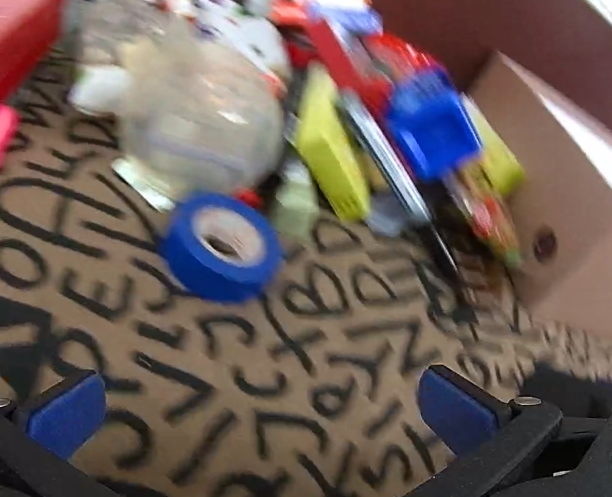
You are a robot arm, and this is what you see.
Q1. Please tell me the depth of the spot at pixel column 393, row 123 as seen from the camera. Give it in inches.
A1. 13.0 in.

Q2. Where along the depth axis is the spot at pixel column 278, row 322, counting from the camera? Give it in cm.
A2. 24.4 cm.

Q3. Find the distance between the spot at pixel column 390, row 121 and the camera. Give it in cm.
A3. 33.3 cm.

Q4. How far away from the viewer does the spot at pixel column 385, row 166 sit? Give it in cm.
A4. 33.1 cm.

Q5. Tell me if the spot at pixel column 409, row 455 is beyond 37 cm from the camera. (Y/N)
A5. N.

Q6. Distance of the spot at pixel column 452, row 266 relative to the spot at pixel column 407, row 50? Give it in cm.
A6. 25.9 cm.

